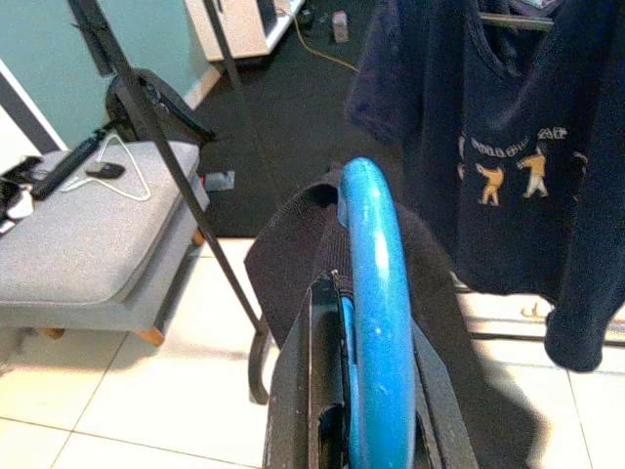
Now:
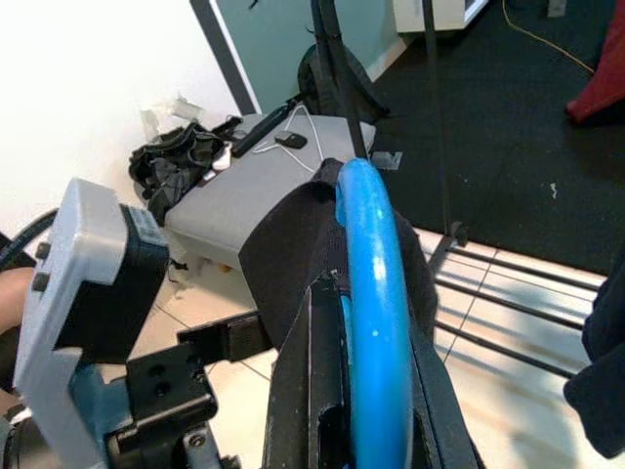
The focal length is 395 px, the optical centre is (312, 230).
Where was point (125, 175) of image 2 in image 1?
out of view
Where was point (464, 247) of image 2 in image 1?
hidden
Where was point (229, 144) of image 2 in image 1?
[28, 186]
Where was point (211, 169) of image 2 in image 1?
[7, 219]
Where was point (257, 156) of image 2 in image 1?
[67, 195]
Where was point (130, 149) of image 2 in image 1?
out of view
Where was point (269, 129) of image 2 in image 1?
[77, 164]
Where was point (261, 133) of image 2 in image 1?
[67, 169]
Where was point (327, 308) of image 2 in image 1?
on the gripper
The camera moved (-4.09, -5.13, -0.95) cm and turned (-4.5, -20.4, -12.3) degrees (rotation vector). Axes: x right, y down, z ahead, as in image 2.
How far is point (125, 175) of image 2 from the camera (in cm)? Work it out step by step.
Same point in image 1: out of view, so can't triangulate
Depth by eye ≈ 115.2 cm
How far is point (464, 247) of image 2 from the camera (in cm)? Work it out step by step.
Same point in image 1: hidden, so can't triangulate
Depth by eye ≈ 117.3 cm
